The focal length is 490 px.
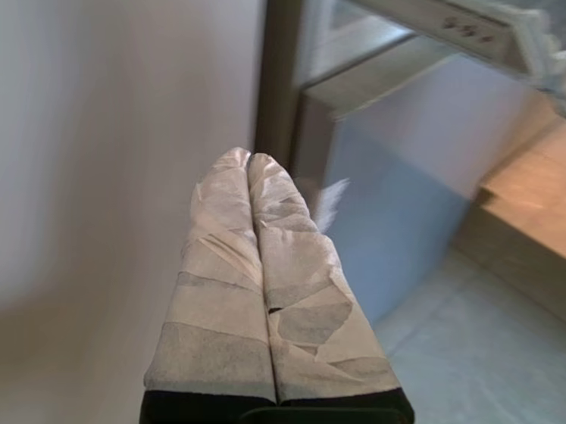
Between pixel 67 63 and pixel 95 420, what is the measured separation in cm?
55.9

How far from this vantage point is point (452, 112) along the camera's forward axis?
0.733 metres

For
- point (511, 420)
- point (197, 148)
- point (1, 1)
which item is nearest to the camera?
point (1, 1)

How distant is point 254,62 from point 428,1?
0.540 feet

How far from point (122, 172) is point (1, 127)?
0.129 metres

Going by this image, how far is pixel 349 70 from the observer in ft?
1.848

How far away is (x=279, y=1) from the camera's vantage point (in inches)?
18.56

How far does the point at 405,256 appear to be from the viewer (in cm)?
104.0

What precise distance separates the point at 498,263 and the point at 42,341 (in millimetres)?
1260

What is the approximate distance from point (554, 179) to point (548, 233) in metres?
0.249

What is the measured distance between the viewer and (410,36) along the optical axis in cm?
63.5

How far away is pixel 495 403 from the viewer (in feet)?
3.865

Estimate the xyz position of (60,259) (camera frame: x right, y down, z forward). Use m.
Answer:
(-0.209, 0.045, 0.440)

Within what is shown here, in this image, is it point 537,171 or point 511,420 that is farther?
point 537,171

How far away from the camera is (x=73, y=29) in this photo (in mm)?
317

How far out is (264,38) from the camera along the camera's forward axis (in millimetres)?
507

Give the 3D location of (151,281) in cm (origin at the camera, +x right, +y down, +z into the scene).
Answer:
(-15.9, 8.3, 57.9)

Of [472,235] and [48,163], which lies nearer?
[48,163]

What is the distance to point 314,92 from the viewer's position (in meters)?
0.525

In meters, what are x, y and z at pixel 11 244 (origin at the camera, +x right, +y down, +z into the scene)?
(-0.227, 0.028, 0.385)

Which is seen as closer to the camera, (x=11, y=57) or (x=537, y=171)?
(x=11, y=57)

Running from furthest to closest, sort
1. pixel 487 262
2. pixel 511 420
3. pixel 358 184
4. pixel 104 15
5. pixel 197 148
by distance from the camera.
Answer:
pixel 487 262 → pixel 511 420 → pixel 358 184 → pixel 197 148 → pixel 104 15

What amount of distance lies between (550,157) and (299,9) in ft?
5.147
